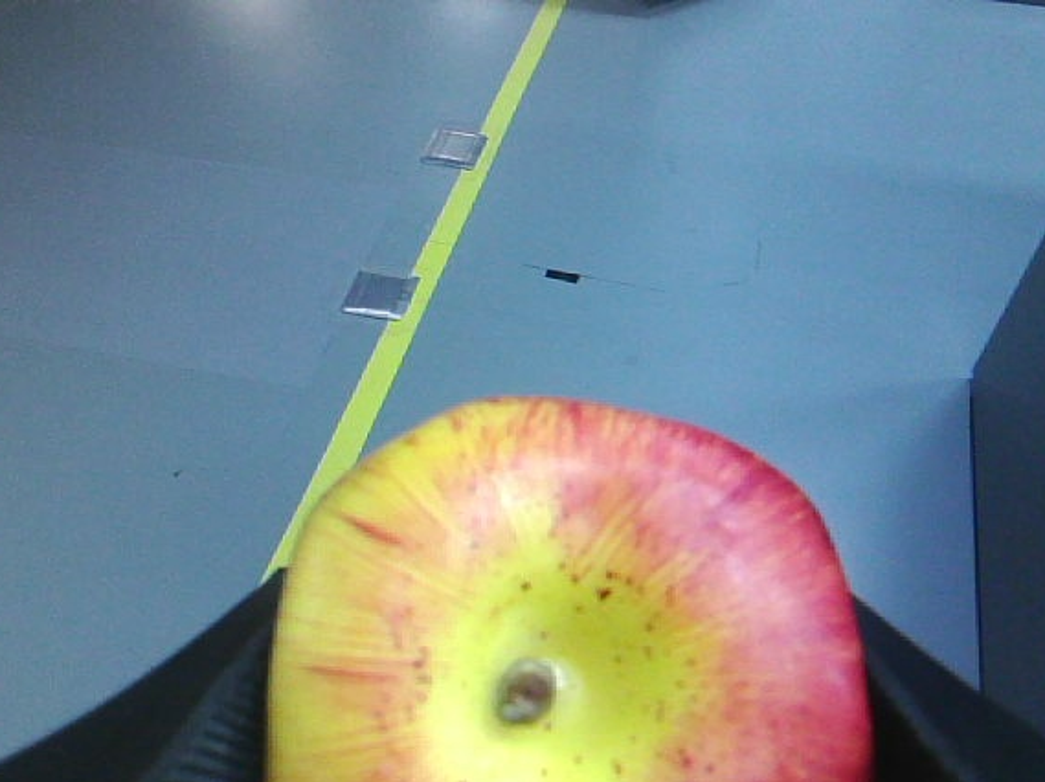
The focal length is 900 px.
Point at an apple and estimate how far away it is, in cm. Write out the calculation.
Position in the image: (568, 656)
Opposite edges: (276, 639), (860, 639)
Apparent size = 860 - 276 = 584 px
Physical size ≈ 6.4 cm
Distance from the camera = focal length * physical size / apparent size = 900 * 6.4 / 584 = 9.9 cm
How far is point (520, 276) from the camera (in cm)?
170.9
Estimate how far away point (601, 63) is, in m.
2.137
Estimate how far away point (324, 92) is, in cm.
209.0
